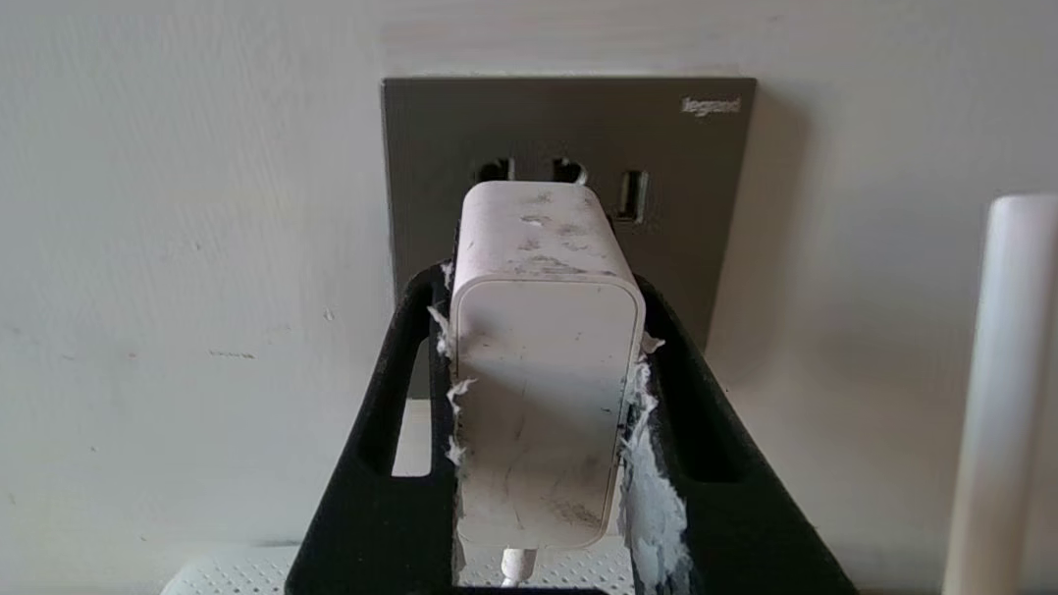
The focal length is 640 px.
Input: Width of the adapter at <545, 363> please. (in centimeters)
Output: 2.8
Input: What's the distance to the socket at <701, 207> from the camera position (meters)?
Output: 0.159
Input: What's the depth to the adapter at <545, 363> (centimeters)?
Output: 9.9
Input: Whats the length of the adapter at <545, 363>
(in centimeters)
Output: 7.0
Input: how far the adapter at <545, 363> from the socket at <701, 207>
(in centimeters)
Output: 8.3
